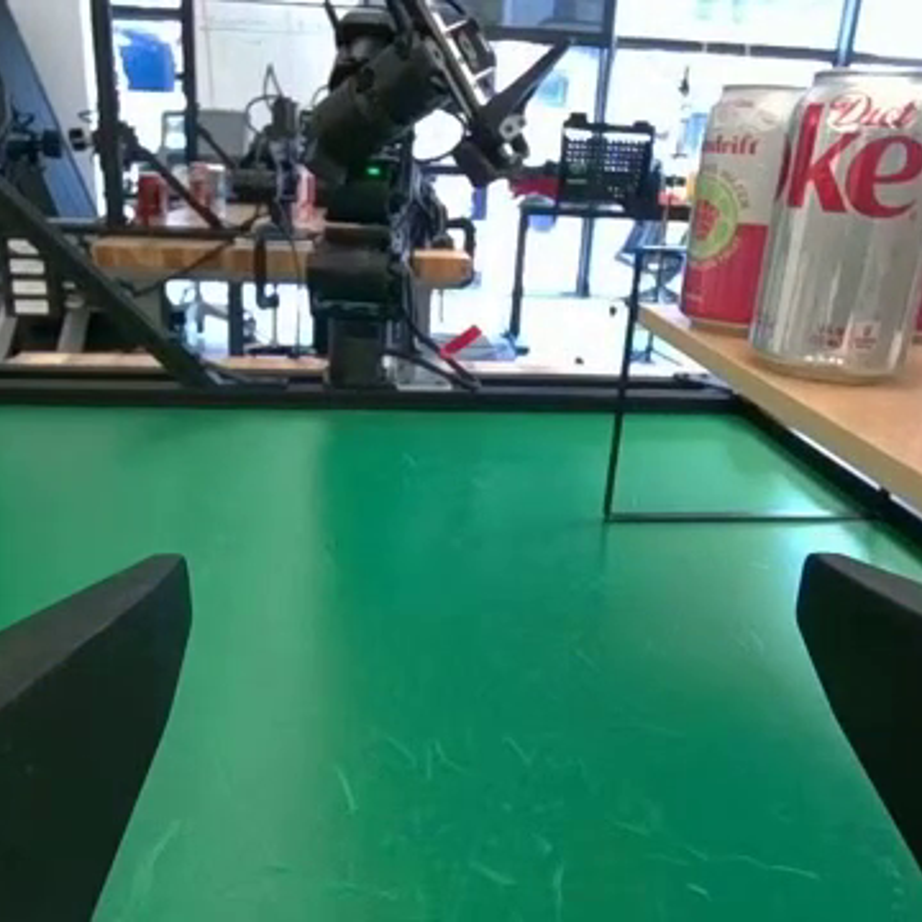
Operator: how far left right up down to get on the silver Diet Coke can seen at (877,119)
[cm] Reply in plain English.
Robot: Correction is 17.5 centimeters to the right and 6.8 centimeters up.
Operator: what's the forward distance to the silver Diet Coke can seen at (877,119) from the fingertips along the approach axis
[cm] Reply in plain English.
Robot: That'd be 27.7 centimeters.
